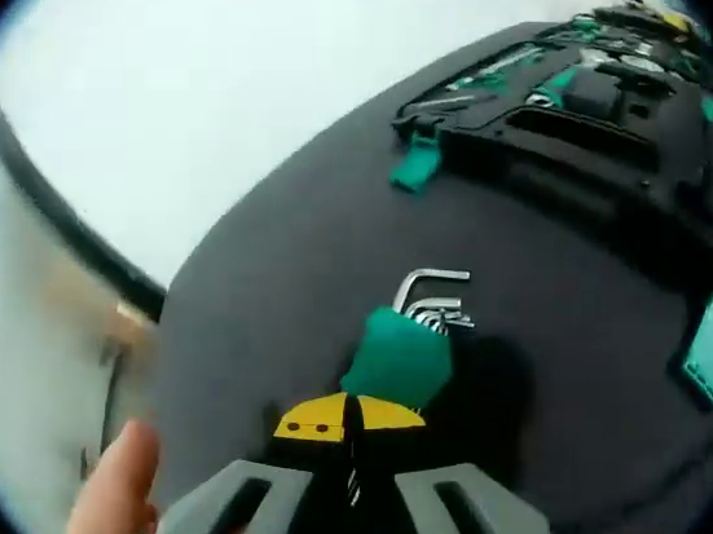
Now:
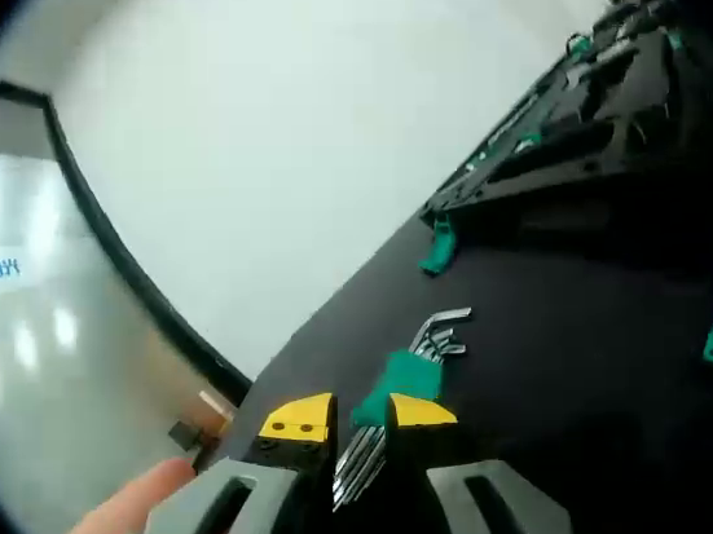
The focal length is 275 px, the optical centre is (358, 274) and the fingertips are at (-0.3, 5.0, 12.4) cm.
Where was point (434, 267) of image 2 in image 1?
[412, 183]
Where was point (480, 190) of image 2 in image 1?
[500, 129]
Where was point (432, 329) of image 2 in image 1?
[418, 280]
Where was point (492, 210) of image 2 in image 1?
[499, 149]
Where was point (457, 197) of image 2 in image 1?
[457, 119]
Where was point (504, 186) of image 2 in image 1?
[528, 139]
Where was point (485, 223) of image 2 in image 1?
[479, 154]
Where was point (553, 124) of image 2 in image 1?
[578, 101]
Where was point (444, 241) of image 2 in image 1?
[425, 157]
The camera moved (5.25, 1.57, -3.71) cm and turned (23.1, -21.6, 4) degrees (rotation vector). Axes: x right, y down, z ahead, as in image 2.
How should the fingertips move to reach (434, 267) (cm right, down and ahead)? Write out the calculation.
Match in image 1: (412, 183)
Lens distortion: small
With the camera's turn undone = (412, 183) rotated by (-23.1, 21.6, -4) degrees = (525, 286)
Disparity in x = 525 - 434 = 91 px
Pixels from centre = 525 - 358 = 167 px
Depth = (focal length * move right - pixels from centre * move ahead) / disparity = (275 * 5.25 - 167 * (-3.71)) / 91 = (1443.75 - (-619.57)) / 91 = 2063.32 / 91 = 22.7 cm
Right of the camera ~ 6.4 cm
Down from the camera ~ -0.6 cm
Offset = (right, down, depth) - fingertips = (6.4, -0.6, 22.7) - (-0.3, 5.0, 12.4) = (6.7, -5.6, 10.3) cm
Would closing now pinch that exact spot? no
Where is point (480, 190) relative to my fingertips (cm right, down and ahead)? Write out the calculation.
Match in image 1: (500, 129)
Lens distortion: large, but it has little effect on this depth
With the camera's turn undone = (500, 129) rotated by (-23.1, 21.6, -4) degrees = (624, 216)
Disparity in x = 624 - 480 = 144 px
Pixels from centre = 624 - 358 = 266 px
Depth = (focal length * move right - pixels from centre * move ahead) / disparity = (275 * 5.25 - 266 * (-3.71)) / 144 = (1443.75 - (-986.86)) / 144 = 2430.61 / 144 = 16.9 cm
Right of the camera ~ 8.4 cm
Down from the camera ~ -5.7 cm
Offset = (right, down, depth) - fingertips = (8.4, -5.7, 16.9) - (-0.3, 5.0, 12.4) = (8.7, -10.7, 4.5) cm
Would closing now pinch that exact spot? no
